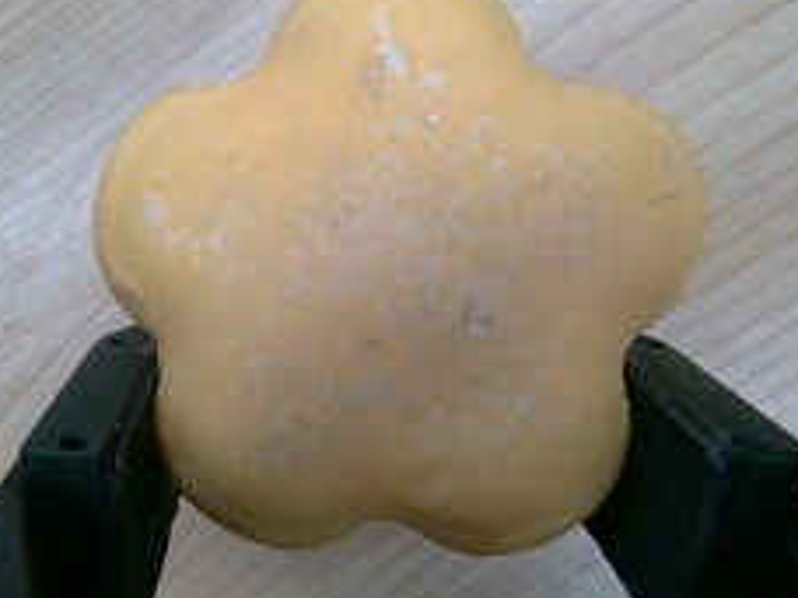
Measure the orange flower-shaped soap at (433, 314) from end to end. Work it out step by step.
True span ≈ 6.1 cm
Endpoints: (159, 106), (621, 458)
Apparent span = √((621 − 159)² + (458 − 106)²) = 581 px
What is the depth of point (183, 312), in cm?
7.6
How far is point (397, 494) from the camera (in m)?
0.077
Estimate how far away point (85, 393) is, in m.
0.082
